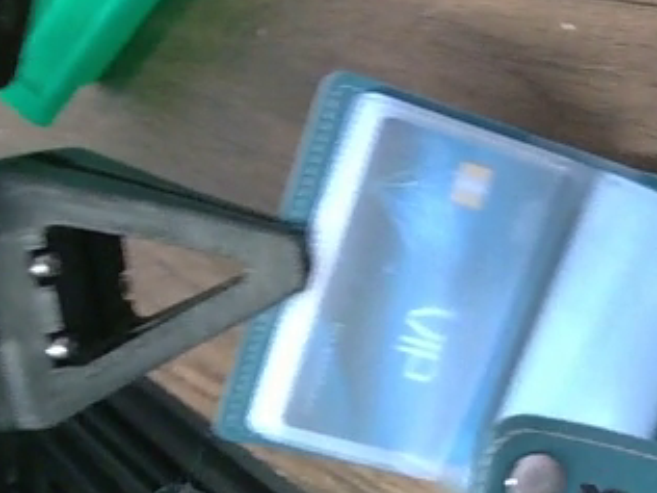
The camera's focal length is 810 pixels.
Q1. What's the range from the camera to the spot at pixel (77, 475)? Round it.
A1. 37 cm.

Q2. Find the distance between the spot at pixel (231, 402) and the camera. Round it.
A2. 22 cm.

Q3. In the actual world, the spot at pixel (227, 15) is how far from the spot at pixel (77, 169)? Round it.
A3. 15 cm.

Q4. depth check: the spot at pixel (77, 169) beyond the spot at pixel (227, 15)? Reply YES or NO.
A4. NO.

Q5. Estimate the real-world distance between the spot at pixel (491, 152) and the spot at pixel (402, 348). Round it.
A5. 6 cm.

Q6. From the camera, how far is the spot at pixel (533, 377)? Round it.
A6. 20 cm.

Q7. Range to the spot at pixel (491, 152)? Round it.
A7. 20 cm.

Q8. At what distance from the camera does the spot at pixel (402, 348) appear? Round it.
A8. 21 cm.

